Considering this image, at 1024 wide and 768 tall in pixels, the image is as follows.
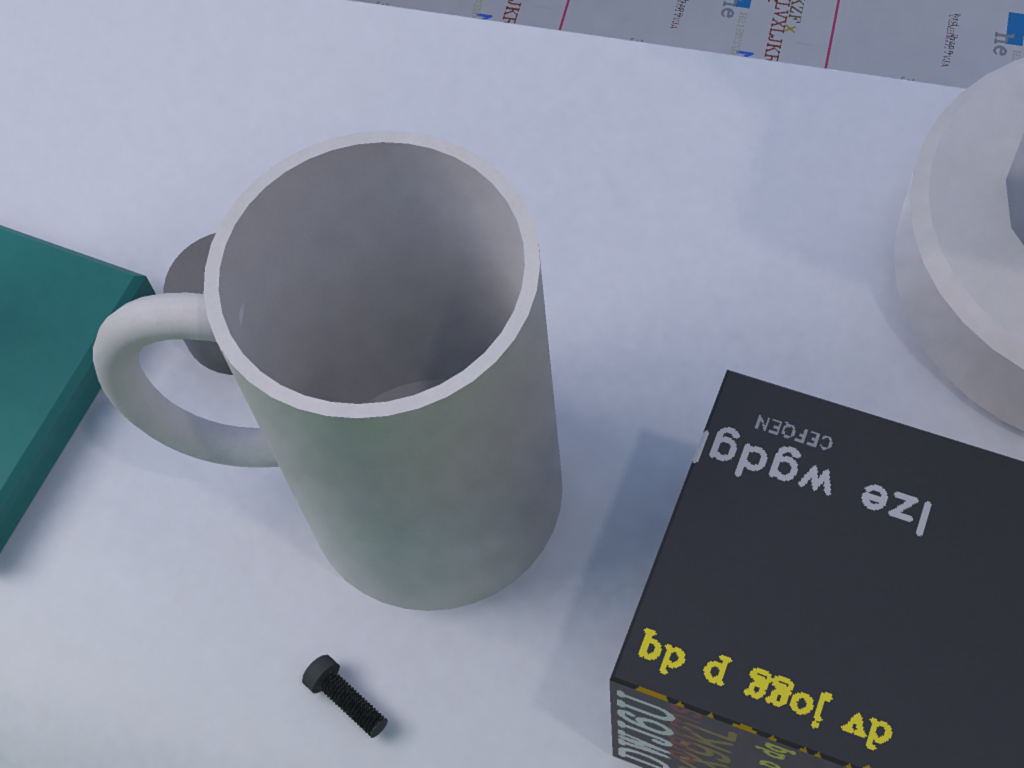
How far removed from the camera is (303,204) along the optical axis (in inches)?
12.50

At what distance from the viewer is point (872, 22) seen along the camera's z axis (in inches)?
55.87

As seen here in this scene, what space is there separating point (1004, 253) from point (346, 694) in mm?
197

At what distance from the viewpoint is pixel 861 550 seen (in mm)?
306

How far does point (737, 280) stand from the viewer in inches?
16.26

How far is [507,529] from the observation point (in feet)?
1.14

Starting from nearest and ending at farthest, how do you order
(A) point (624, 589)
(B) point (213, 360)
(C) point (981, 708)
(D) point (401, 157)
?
(C) point (981, 708) < (D) point (401, 157) < (A) point (624, 589) < (B) point (213, 360)

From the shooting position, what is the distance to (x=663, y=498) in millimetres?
384

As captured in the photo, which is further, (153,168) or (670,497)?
(153,168)

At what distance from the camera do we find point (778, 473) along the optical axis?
1.034 feet

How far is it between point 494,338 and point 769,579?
10.0cm

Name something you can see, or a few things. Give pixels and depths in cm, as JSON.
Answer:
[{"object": "bolt", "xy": [343, 694], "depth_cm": 35.8}]

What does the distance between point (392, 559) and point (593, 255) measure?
0.12 meters

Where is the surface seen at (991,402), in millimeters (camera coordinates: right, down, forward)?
(124, 5, 380)

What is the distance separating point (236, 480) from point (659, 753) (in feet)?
0.45

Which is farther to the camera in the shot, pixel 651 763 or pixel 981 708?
pixel 651 763

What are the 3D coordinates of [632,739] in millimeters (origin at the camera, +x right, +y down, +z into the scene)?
(27, 80, 332)

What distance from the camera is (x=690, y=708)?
0.29 meters
